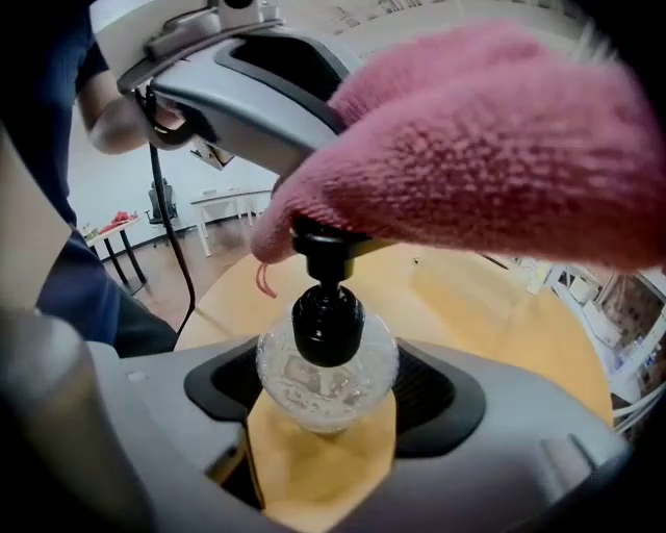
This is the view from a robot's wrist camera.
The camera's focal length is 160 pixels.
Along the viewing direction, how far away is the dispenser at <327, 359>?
about 63 millimeters
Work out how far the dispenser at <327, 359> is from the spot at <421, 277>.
about 324 millimeters
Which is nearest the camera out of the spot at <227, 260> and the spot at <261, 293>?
the spot at <261, 293>
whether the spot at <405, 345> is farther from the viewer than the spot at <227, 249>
no
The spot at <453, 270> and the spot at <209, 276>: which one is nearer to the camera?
the spot at <453, 270>
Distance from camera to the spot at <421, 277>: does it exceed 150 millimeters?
yes
